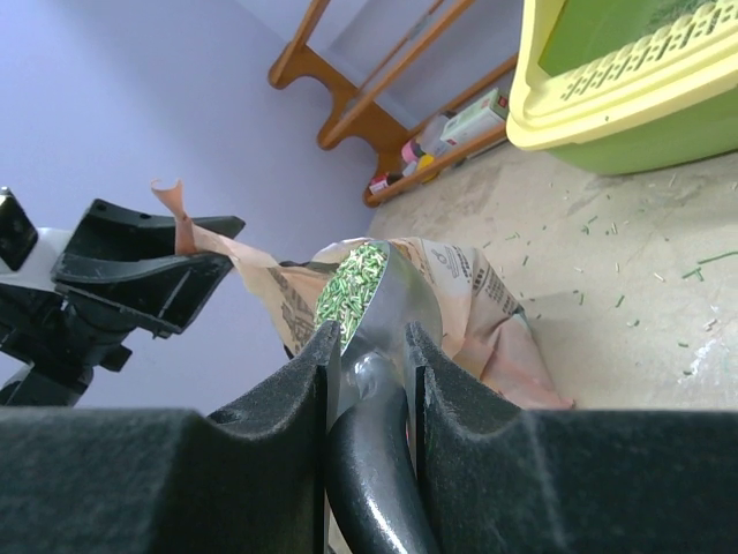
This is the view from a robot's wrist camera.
For this image, determine the depth of the point at <130, 367>.
Estimated at 738 mm.

does the point at <431, 459> sit further than 40 mm away from the lens
yes

Calculate the distance from the point at <306, 513> to the point at <431, 459>.
I'd say 24 mm.

Estimate the distance that separates the point at <130, 367> and the point at <654, 210>.
approx 758 mm

How far is the point at <544, 216> to the point at <293, 143>?
That's roughly 584 mm.

Quick one: the point at <597, 242> nearer the lens than the point at <293, 143>?
yes

Need the closer of the point at <654, 210> and the point at <544, 216> to the camera.
That's the point at <654, 210>.

